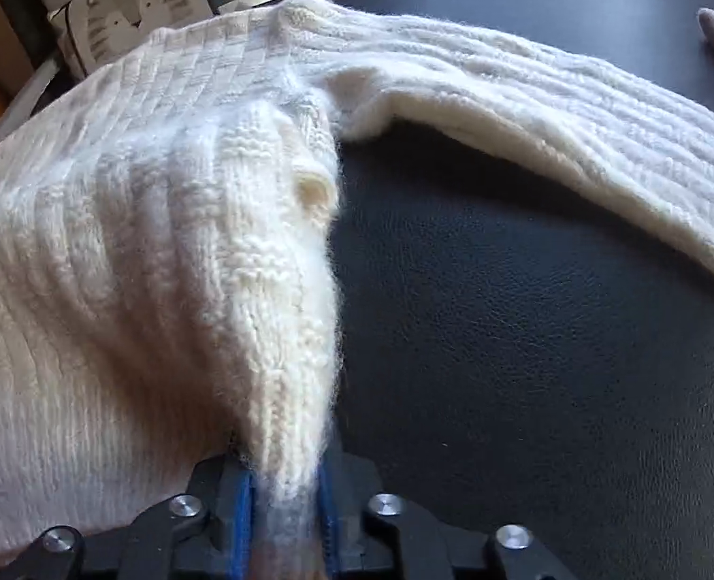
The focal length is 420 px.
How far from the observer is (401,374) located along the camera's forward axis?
0.386 ft

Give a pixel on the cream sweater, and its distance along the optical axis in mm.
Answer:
(165,244), 103 mm

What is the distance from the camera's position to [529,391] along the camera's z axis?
10.6 centimetres

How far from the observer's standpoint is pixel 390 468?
0.104m

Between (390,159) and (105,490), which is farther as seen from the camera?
(390,159)

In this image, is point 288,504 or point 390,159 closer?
point 288,504

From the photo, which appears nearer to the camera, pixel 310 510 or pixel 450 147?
pixel 310 510

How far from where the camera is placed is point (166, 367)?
0.367ft

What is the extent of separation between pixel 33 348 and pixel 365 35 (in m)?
0.242

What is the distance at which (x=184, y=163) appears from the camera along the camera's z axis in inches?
4.29

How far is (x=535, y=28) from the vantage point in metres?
0.204

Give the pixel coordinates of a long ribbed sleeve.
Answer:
(595, 135)

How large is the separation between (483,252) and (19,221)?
162 millimetres

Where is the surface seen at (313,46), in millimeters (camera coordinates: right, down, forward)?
(-21, -153, 230)

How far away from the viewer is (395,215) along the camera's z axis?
14.9cm

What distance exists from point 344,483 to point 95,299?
0.299 feet

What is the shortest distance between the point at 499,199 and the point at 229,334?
105 mm

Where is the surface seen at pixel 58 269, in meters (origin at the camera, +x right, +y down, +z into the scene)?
(-0.095, -0.008, 0.109)

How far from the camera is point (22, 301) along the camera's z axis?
4.48 inches
